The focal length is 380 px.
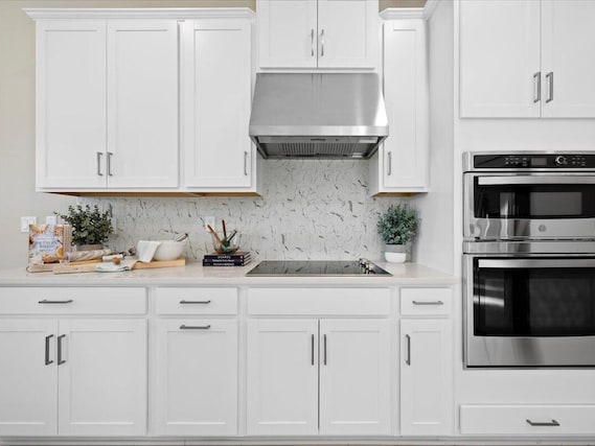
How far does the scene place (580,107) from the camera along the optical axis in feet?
6.05

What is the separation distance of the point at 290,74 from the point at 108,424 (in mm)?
2086

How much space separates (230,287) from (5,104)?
2.13m

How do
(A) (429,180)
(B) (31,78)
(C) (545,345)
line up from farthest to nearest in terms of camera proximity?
(B) (31,78)
(A) (429,180)
(C) (545,345)

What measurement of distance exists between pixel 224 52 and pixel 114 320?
159cm

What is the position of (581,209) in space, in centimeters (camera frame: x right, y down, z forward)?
(140, -7, 182)

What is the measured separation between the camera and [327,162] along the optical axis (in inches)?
104

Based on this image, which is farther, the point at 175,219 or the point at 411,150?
the point at 175,219

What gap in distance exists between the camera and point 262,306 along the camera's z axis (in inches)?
74.4

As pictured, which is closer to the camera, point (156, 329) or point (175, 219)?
point (156, 329)

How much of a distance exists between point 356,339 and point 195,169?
132cm

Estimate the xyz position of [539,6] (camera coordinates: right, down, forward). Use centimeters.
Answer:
(120, -107, 184)

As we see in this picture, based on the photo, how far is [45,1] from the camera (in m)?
2.66

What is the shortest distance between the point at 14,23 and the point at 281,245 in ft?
7.76

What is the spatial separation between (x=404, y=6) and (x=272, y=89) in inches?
49.4

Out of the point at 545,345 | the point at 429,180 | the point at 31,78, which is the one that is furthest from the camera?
the point at 31,78

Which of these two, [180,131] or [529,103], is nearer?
[529,103]

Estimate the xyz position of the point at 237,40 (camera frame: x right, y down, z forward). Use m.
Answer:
(-0.35, -1.07, 2.24)

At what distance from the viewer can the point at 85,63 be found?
2251 millimetres

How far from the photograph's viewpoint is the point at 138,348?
1911 mm

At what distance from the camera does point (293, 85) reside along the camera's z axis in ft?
7.09

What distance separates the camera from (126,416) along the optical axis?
6.28ft

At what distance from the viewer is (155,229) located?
2.68 meters
